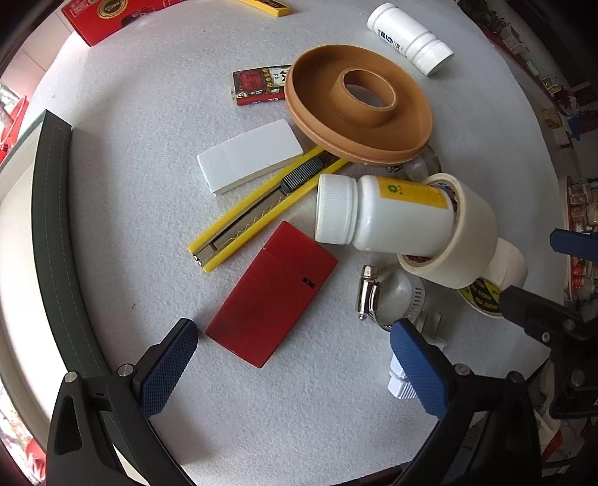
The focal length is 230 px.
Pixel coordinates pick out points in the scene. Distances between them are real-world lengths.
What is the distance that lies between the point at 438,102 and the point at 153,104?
236mm

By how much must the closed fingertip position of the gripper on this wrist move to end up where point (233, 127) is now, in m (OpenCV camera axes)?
(-0.041, -0.122, 0.006)

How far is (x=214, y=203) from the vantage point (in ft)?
0.45

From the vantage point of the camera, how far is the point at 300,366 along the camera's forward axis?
0.14 meters

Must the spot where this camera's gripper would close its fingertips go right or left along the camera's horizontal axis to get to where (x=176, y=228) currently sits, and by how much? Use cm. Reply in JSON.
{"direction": "left", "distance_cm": 7.5}

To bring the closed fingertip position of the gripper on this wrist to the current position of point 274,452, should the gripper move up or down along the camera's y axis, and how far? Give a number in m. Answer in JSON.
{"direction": "down", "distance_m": 0.132}

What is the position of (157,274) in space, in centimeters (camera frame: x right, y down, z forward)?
(-9.0, 1.3, 13.4)

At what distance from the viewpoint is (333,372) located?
141 mm

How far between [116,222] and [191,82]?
121mm

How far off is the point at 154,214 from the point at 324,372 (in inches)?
6.14

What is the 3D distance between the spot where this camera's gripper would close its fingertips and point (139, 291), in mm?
107

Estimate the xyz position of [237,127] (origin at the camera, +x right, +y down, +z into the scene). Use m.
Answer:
(-0.038, -0.087, 0.137)

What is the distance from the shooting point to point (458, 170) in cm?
14.8

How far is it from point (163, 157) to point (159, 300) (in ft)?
0.32

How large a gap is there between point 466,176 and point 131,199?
267 mm

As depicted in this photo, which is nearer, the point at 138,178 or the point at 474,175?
the point at 138,178

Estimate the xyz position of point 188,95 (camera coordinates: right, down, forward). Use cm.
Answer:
(-7.9, -11.9, 12.9)

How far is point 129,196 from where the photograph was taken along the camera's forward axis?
0.13 meters

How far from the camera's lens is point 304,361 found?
138 mm

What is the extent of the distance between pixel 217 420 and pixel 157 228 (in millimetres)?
147

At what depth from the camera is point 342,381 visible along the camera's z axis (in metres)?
0.14

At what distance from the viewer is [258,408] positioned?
13.6 cm

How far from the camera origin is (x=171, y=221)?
13.4 cm
